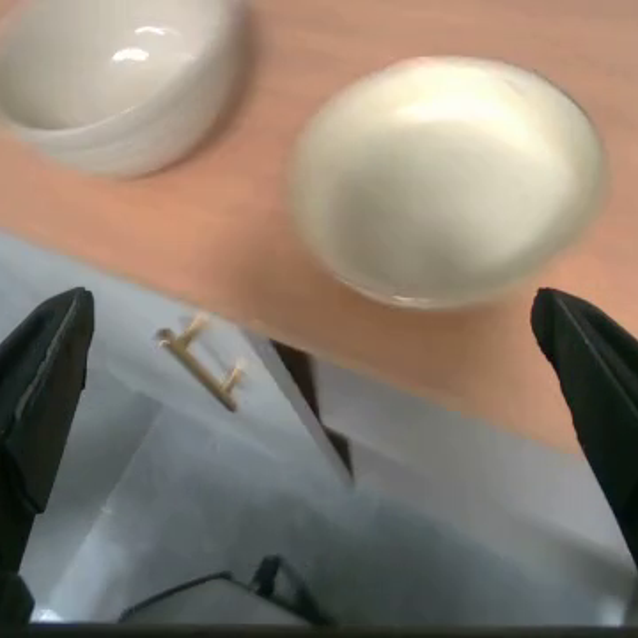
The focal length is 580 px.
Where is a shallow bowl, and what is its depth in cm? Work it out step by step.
Position in the image: (445, 178)
Edge pixels: (289, 183), (603, 183)
Apparent span = 603 - 289 = 314 px
Actual span: about 15.2 cm
Depth = focal length * actual span / apparent span = 580 * 15.2 / 314 = 28.1 cm
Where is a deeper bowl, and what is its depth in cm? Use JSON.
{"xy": [116, 71], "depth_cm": 36.6}
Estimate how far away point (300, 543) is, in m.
0.969
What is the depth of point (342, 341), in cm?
27.4
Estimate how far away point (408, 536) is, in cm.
92.0
